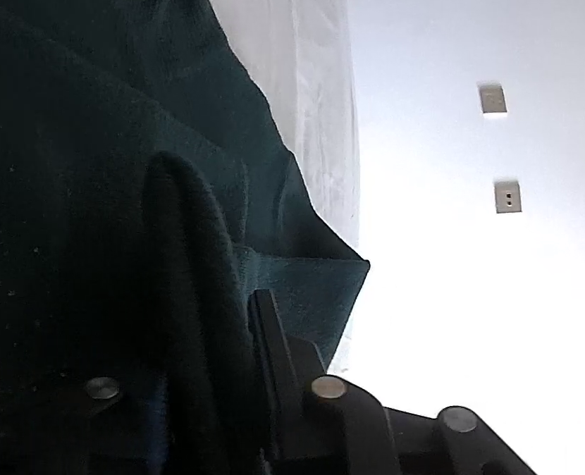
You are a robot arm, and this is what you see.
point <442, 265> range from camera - 1.5 metres
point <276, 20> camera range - 0.4 metres
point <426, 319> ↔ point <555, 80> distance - 1.0 metres
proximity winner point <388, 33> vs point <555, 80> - point <555, 80>
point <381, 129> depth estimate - 1.6 metres
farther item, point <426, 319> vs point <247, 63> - point <426, 319>
